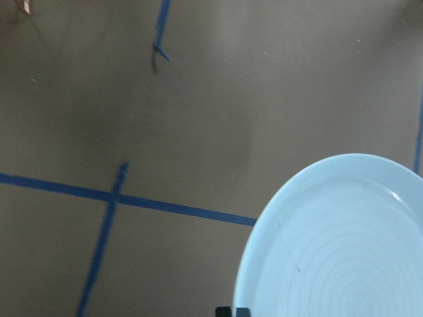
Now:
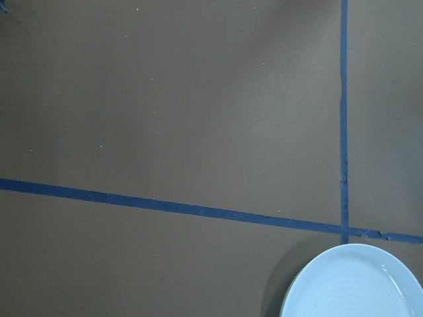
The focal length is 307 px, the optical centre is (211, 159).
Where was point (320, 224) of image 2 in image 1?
hidden
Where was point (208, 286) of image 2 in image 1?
hidden
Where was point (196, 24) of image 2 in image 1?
[281, 35]
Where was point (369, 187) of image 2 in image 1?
hidden
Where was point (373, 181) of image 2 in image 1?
hidden
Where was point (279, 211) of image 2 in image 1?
hidden
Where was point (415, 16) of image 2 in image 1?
out of view
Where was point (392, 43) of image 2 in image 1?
out of view
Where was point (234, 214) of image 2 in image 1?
hidden
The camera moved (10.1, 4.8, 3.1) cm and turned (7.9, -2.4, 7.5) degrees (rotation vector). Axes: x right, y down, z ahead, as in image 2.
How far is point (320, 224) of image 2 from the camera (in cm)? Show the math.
In image 1: hidden, so can't triangulate
Depth ≈ 34.5 cm
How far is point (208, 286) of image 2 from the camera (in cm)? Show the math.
In image 1: hidden, so can't triangulate
Depth ≈ 30.4 cm
